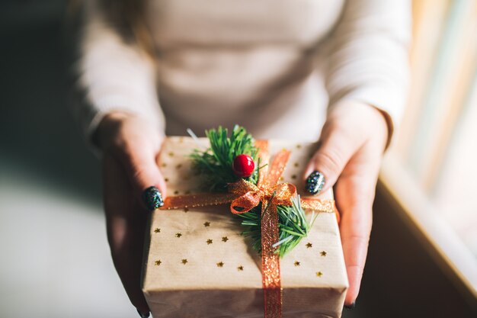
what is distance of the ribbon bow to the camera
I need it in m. 0.398 m
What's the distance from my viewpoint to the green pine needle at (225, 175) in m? 0.409 m
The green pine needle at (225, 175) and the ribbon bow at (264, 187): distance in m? 0.031 m
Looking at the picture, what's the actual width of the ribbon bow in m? 0.056 m
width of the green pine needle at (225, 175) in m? 0.046 m
